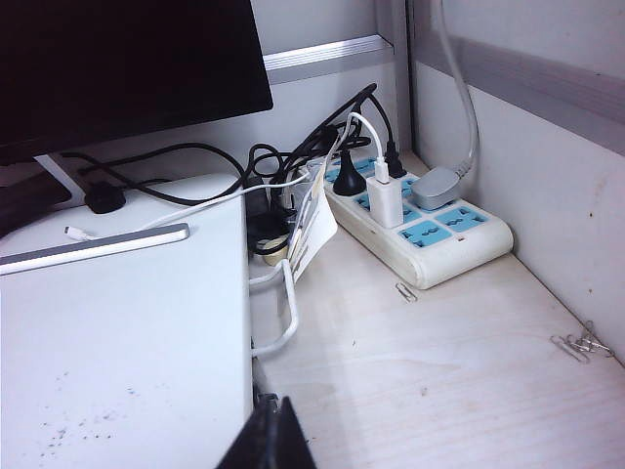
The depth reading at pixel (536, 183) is 35.2 cm.
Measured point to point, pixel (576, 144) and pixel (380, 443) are 23.0 cm apart.
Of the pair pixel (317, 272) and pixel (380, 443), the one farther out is pixel (317, 272).
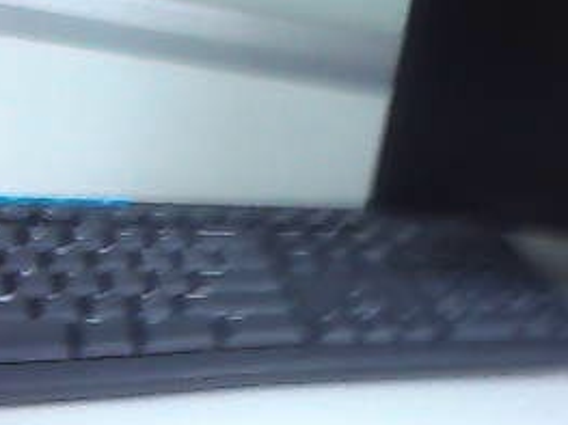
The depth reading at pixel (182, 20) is 56.3 cm.
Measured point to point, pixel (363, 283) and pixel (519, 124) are 11.7 cm apart.
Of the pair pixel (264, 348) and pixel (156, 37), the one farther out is pixel (156, 37).
